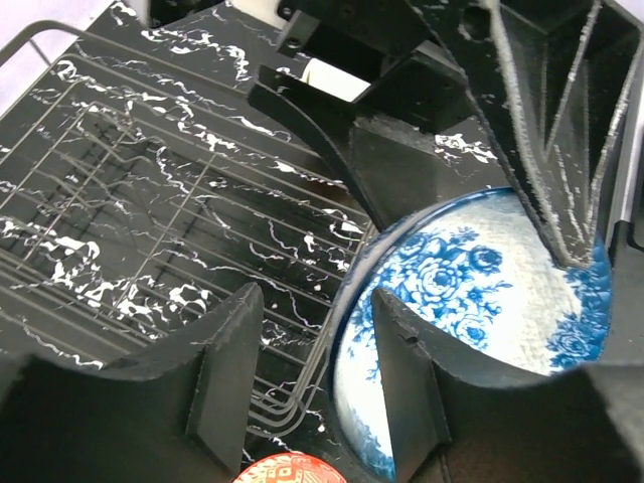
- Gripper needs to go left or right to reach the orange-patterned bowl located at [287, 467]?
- Left
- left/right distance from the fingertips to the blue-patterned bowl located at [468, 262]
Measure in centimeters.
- Right: 5.7 cm
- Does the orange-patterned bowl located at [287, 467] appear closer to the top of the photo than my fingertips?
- No
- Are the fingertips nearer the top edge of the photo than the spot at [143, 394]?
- Yes
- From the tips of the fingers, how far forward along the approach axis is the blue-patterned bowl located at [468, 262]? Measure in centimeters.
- 1.0 cm
